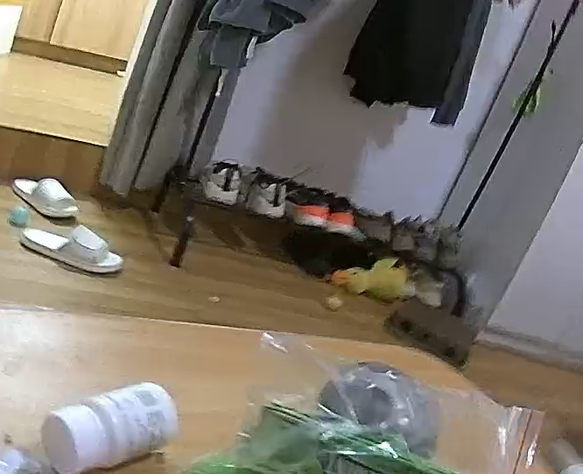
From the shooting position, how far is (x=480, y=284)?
2.211m

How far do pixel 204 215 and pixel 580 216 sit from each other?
1.273 meters

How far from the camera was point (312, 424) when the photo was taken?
0.891ft

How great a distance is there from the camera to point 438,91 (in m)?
1.775

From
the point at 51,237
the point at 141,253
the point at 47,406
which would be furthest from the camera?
the point at 141,253

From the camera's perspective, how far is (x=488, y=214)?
2244 mm

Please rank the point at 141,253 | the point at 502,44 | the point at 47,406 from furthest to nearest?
the point at 502,44
the point at 141,253
the point at 47,406

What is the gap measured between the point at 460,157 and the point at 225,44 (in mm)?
1049

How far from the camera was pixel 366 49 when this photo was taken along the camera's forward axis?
2.016m

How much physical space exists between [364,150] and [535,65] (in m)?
0.693

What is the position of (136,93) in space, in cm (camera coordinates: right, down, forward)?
(-45.2, -44.6, 191.0)

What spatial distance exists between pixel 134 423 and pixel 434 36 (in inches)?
66.04

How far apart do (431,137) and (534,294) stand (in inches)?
25.74

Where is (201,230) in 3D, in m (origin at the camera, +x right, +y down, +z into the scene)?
(-0.288, -0.023, 2.105)

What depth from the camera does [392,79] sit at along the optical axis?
1.966 meters

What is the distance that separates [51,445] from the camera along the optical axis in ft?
0.853

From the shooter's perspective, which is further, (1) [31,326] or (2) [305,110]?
(2) [305,110]

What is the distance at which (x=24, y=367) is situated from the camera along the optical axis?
1.075 ft

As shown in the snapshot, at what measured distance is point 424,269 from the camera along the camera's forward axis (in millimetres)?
2213

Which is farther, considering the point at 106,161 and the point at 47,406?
the point at 106,161

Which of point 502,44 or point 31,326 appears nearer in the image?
point 31,326

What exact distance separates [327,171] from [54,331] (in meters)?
1.885

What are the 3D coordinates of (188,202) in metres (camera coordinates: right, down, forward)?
(-0.286, -0.100, 1.831)
